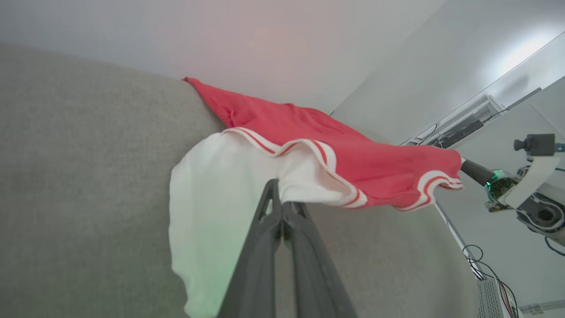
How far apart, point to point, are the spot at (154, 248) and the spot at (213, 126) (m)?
0.171 m
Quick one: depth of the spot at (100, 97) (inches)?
9.2 in
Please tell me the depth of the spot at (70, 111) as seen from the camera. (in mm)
203 mm
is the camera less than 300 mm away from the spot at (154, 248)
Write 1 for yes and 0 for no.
1
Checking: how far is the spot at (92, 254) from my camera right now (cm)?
14.6 cm
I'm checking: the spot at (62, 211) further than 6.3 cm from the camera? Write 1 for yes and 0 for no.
1
